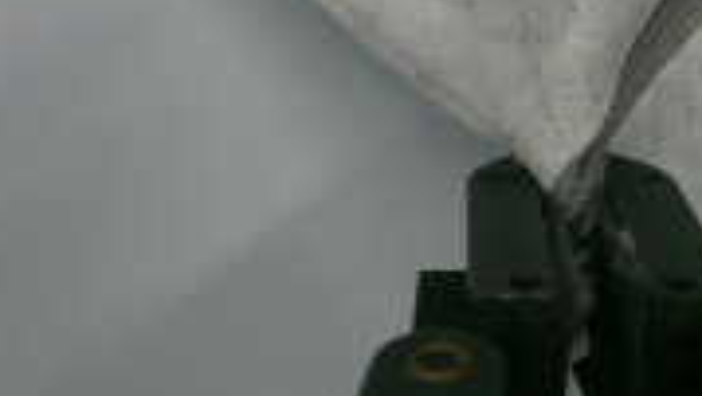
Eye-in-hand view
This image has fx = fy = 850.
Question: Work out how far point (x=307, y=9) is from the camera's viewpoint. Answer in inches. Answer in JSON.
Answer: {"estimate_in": 5.8}

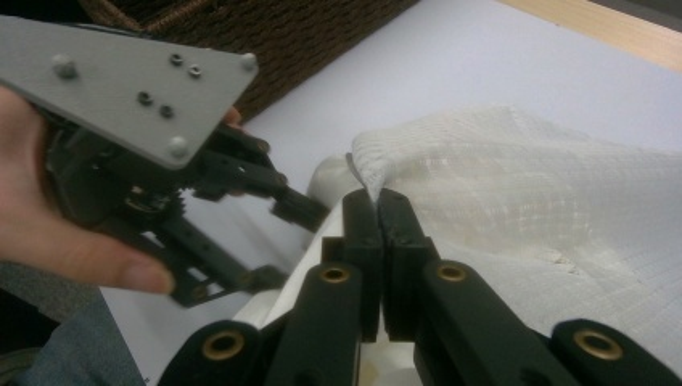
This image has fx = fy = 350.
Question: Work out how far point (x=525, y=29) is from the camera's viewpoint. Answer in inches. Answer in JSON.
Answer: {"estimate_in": 14.3}

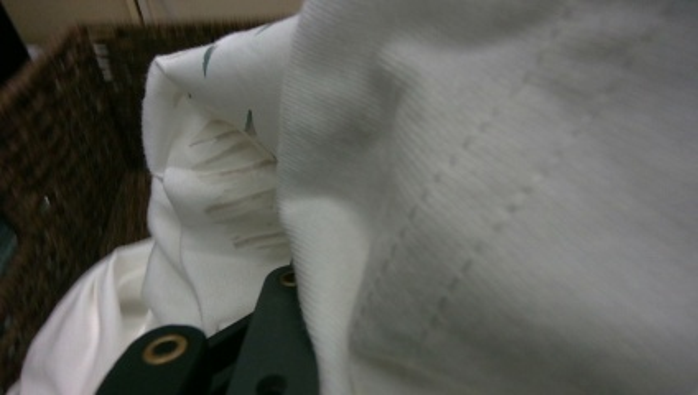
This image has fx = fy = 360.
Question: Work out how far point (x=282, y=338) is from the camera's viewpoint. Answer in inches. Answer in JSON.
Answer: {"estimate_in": 2.6}

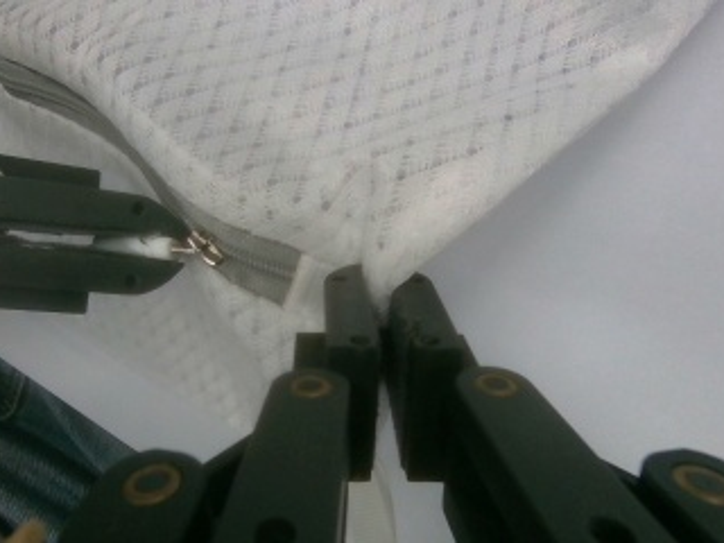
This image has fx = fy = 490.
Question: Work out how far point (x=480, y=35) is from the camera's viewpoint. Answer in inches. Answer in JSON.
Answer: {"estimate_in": 5.8}

